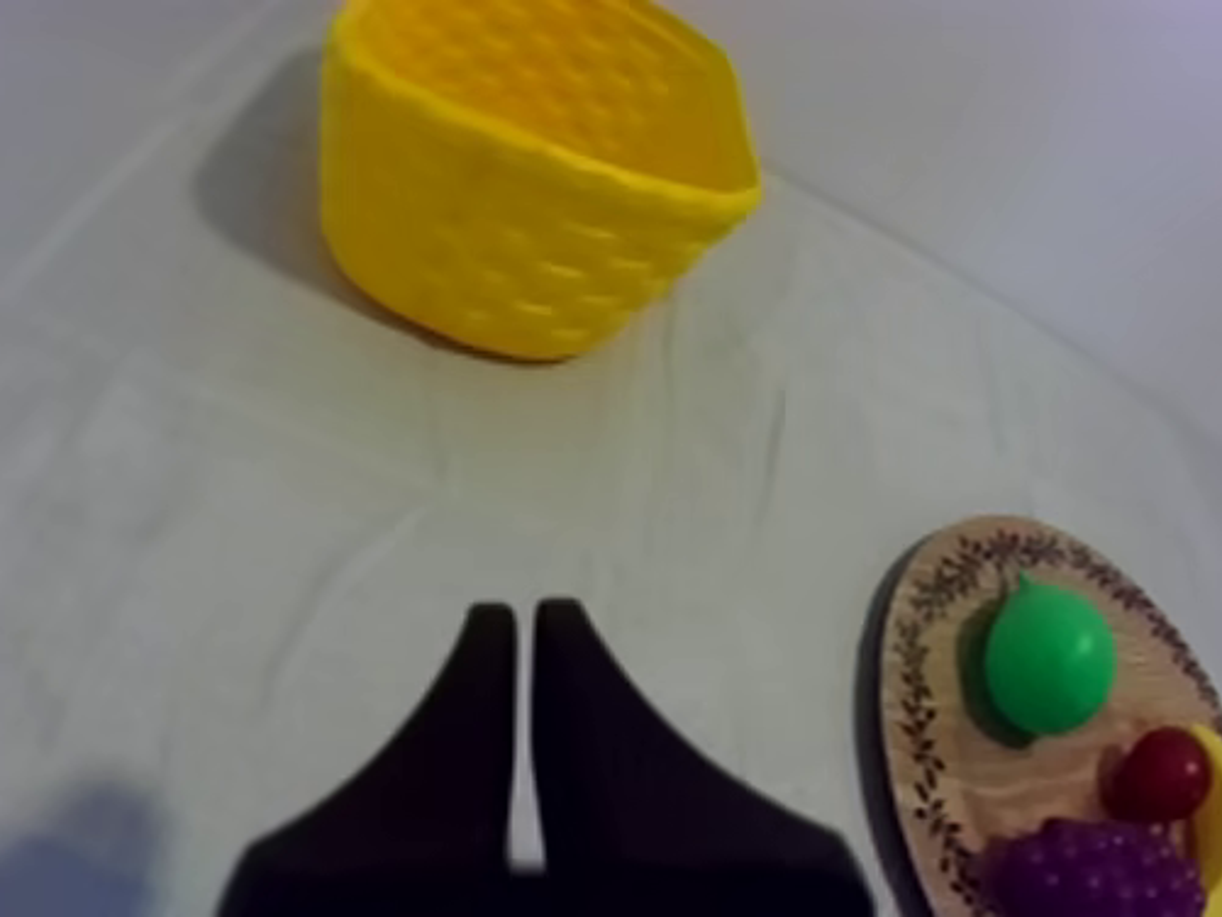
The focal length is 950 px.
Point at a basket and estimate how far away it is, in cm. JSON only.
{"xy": [537, 174], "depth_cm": 33.6}
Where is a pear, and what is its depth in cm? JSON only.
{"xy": [1047, 662], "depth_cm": 37.0}
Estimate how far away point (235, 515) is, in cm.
33.6
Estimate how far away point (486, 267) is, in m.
0.380
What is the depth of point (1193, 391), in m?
0.688
